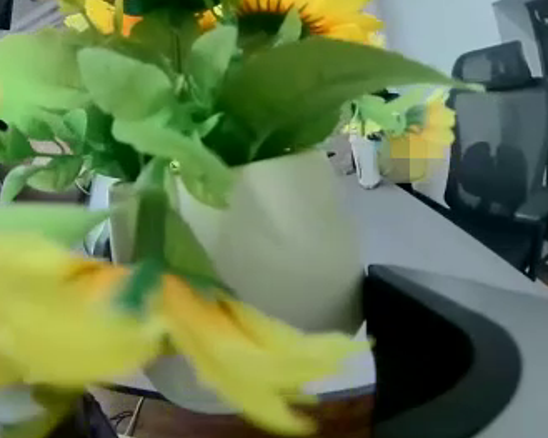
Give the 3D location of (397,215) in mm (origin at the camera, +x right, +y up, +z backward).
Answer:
(313, -3, -629)

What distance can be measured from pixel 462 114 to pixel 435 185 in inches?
39.00

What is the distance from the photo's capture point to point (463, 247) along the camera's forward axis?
0.454m

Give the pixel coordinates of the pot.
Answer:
(270, 232)

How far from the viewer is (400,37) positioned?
1.489 metres

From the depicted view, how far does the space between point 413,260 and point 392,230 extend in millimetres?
120

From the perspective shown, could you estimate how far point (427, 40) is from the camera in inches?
48.76

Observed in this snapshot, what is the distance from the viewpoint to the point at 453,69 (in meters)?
0.820

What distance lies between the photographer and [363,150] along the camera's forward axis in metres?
0.746

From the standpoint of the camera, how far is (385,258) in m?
0.498

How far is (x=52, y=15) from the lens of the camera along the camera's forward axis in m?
1.283

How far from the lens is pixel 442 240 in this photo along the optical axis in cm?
49.3

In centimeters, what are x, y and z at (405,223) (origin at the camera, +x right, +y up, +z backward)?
(31.0, -2.4, -58.4)
